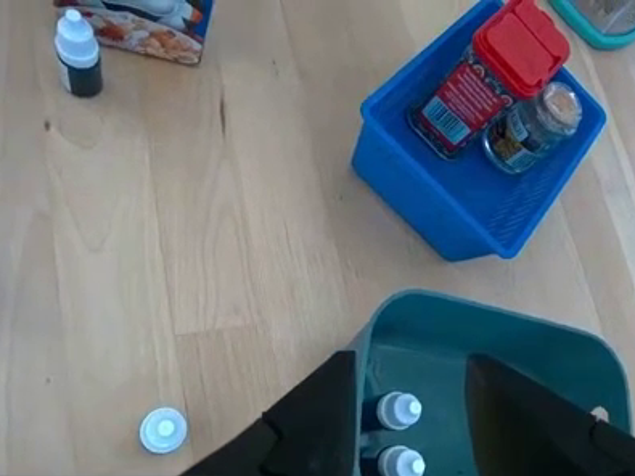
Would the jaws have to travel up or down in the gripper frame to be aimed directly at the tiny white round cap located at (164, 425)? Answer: Down.
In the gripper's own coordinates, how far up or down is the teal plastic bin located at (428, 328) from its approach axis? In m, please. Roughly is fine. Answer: 0.06 metres down.
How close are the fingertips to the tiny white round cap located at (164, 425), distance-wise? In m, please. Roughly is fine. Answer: Approximately 0.13 metres.
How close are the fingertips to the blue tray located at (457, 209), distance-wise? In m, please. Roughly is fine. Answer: Approximately 0.18 metres.
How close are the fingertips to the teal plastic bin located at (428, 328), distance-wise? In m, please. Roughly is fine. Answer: Approximately 0.17 metres.
